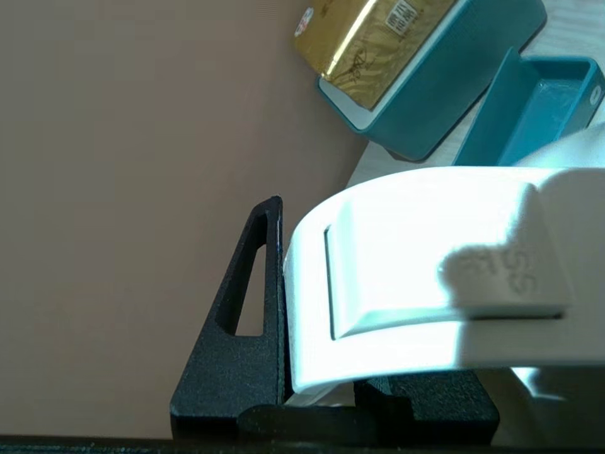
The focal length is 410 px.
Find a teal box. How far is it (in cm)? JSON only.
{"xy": [442, 81], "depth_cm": 34.8}
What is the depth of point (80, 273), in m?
0.414
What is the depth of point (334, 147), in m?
0.483
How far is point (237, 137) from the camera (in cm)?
43.0
